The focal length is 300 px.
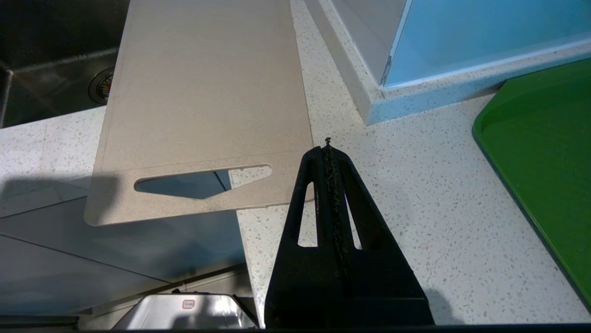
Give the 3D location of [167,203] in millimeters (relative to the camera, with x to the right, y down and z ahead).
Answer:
(-130, 37, 299)

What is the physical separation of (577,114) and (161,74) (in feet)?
1.64

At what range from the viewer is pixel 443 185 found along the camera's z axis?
0.31m

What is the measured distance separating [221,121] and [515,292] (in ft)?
1.06

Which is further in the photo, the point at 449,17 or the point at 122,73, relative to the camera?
the point at 122,73

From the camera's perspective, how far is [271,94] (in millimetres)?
339

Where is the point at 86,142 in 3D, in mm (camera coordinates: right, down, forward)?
(-232, -27, 326)

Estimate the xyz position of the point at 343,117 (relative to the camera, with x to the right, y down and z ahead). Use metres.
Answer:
(0.055, -0.057, 0.345)

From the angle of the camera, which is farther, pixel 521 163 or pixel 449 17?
pixel 521 163

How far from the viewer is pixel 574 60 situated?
35.4 cm

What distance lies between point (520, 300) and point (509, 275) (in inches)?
0.80

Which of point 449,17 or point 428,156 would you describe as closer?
point 449,17

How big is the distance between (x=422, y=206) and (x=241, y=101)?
0.22 meters

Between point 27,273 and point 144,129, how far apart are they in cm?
40.1

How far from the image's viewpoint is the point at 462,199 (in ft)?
0.98

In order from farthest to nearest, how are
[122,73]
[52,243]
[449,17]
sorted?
[52,243] → [122,73] → [449,17]

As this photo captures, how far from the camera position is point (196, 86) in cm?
34.6

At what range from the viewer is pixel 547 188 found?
30.6 centimetres

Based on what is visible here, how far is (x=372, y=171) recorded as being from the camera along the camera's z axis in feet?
1.03

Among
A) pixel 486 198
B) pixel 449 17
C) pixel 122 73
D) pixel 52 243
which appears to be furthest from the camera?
pixel 52 243

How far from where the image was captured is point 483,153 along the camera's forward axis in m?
0.32

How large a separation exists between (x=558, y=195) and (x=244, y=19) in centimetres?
41.5

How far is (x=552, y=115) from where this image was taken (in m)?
0.35
